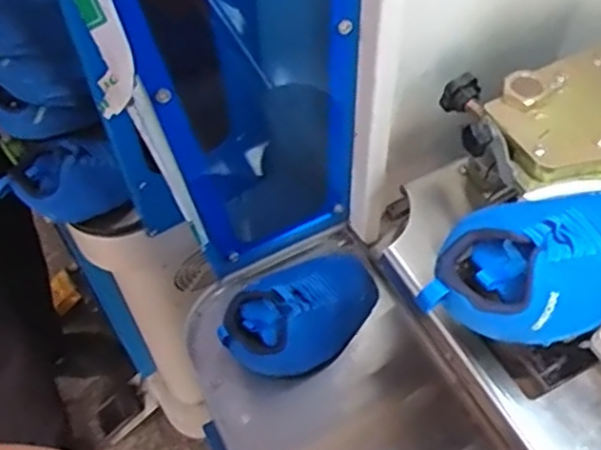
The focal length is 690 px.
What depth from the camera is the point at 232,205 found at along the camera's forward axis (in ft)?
2.715

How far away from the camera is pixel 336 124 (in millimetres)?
638

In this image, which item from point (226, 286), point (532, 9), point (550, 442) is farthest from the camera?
point (226, 286)

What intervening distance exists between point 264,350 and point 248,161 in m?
0.245

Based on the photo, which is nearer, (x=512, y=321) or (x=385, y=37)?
(x=512, y=321)

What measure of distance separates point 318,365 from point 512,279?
28.0cm

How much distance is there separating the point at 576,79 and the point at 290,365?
0.368m

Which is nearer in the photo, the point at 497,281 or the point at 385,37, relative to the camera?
the point at 497,281

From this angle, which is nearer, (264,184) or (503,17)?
(503,17)

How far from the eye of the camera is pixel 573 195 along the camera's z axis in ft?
1.704

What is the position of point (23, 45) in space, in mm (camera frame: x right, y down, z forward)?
(-308, -199, 751)

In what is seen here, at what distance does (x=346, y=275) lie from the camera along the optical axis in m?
0.716

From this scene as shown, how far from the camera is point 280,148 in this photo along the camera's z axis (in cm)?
82.6

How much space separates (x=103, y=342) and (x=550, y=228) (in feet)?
3.997

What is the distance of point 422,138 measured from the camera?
27.94 inches

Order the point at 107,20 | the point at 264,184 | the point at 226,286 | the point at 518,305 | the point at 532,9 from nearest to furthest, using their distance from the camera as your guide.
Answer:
1. the point at 107,20
2. the point at 518,305
3. the point at 532,9
4. the point at 226,286
5. the point at 264,184

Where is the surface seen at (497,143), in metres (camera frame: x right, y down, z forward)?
(0.158, -0.065, 0.552)

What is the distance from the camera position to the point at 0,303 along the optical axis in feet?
3.495

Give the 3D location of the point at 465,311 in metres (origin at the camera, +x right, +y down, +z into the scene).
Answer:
(0.109, 0.057, 0.458)

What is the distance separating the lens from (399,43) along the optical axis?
56.2 cm

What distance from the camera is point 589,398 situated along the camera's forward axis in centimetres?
52.0

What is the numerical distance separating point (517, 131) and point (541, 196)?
5.5cm

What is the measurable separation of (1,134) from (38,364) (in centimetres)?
73.5
